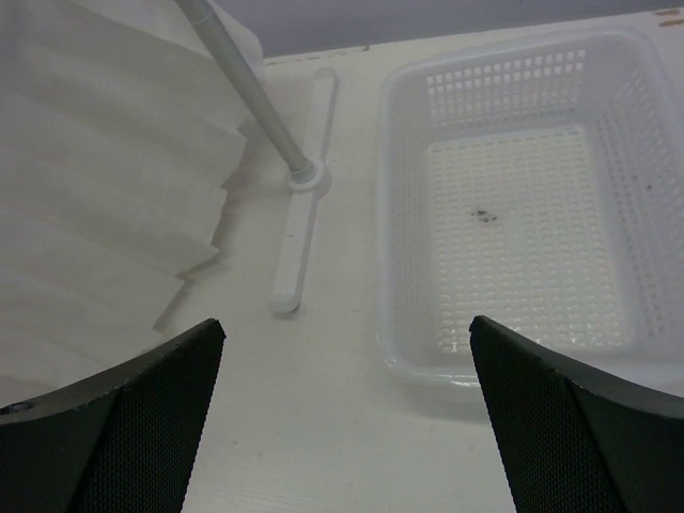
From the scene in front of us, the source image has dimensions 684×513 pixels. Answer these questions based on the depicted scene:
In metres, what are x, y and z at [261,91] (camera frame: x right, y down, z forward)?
(-0.089, -0.172, 0.418)

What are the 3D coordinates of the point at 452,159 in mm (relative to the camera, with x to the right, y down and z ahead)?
(125, -127, 516)

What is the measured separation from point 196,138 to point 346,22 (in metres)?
0.333

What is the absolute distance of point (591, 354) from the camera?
0.387m

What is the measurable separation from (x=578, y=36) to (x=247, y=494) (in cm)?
57.3

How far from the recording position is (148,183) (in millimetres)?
468

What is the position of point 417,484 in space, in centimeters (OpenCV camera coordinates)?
(6.2, 20.6, 38.8)

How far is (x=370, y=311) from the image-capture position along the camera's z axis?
470 millimetres

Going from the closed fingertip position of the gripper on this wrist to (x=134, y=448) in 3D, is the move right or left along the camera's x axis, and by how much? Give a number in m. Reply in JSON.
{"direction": "left", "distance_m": 0.044}

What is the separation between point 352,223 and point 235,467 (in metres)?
0.303

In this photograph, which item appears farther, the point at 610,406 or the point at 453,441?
the point at 453,441

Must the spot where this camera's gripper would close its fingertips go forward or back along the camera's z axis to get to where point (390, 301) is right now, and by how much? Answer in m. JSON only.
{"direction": "forward", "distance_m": 0.215}

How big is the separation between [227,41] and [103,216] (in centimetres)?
22.9

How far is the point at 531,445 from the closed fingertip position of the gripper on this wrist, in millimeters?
72

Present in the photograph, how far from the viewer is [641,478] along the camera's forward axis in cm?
6.3

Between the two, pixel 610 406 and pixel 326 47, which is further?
pixel 326 47

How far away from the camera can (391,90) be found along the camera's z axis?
455 millimetres

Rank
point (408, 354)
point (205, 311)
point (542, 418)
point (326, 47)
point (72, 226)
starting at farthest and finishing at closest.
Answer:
point (326, 47) > point (205, 311) > point (72, 226) > point (408, 354) > point (542, 418)

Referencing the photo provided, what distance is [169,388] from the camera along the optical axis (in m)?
0.103

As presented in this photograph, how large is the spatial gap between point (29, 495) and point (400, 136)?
1.447 ft

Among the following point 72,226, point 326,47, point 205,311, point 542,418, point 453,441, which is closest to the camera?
point 542,418

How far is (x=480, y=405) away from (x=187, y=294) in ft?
1.244

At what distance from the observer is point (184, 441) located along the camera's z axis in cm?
11.2

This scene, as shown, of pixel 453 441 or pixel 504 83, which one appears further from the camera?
pixel 504 83

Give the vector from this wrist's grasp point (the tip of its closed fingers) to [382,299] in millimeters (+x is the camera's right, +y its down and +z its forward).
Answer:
(28, 14, 214)

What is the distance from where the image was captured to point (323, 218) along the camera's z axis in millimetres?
537

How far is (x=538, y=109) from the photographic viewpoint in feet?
1.583
